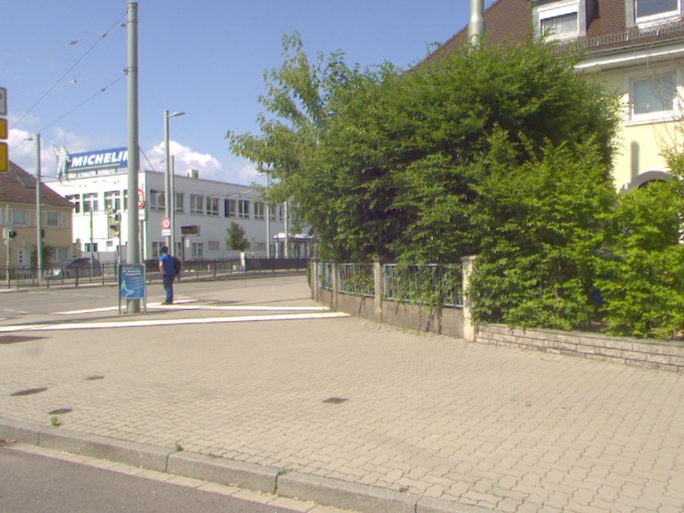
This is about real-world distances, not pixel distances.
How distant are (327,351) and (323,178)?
5.26 metres

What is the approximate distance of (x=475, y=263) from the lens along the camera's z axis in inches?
373

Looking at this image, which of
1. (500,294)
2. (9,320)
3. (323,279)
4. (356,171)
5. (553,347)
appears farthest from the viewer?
(323,279)

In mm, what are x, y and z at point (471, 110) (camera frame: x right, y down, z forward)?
(1980, -2130, 9682)

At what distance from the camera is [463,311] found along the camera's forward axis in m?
9.81

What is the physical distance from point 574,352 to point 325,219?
916 cm

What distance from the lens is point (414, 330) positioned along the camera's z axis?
11.0 meters

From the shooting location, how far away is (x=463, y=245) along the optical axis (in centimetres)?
978

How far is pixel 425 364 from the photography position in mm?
7862

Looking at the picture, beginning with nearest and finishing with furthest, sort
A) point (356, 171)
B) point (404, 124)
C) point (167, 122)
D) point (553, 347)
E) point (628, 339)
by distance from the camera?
point (628, 339)
point (553, 347)
point (404, 124)
point (356, 171)
point (167, 122)

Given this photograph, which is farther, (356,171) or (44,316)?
(44,316)

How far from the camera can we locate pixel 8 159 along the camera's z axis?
14.2 m

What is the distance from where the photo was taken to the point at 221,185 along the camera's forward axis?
249ft

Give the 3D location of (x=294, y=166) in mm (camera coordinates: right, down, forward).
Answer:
(-1160, -2142, 15846)

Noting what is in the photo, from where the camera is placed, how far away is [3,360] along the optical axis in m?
9.07

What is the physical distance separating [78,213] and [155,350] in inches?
2604

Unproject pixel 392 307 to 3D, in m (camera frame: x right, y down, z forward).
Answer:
(0.96, 0.92, 12.07)

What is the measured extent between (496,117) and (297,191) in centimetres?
642

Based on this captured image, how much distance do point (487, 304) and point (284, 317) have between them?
611 cm

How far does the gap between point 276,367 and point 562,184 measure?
4297 mm

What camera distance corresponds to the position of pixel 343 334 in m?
11.1

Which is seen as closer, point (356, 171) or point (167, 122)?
point (356, 171)

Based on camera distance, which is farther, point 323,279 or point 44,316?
point 323,279
